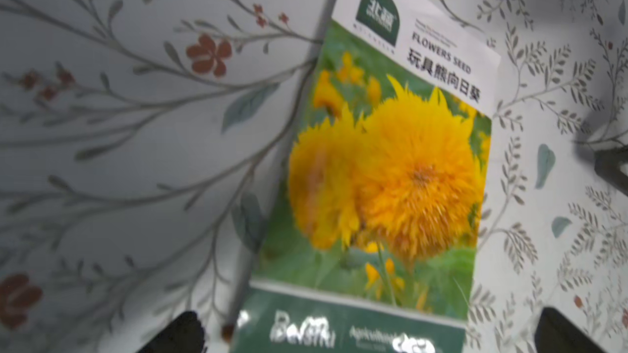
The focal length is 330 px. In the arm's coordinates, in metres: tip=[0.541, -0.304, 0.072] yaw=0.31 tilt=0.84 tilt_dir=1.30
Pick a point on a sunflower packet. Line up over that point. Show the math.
Sunflower packet: at (361, 282)
Where the gripper would land: (307, 296)
Error right in the picture ≈ 0.026 m
Error up in the picture ≈ 0.002 m
Picture right, in the arm's axes = (cos(yaw), sin(yaw)) = (cos(0.31), sin(0.31)) = (0.952, 0.305)
Picture up, in the arm's axes = (-sin(yaw), cos(yaw)) = (-0.305, 0.952)
Move = error right × picture right + error up × picture up = 0.026 × (0.952, 0.305) + 0.002 × (-0.305, 0.952) = (0.024, 0.010) m
Goal = tip + move = (0.541, -0.304) + (0.024, 0.010) = (0.565, -0.294) m
Distance to move = √(0.024² + 0.010²) = 0.026 m
Already lined up (within 0.02 m)? 0.026 ≥ 0.02, so no
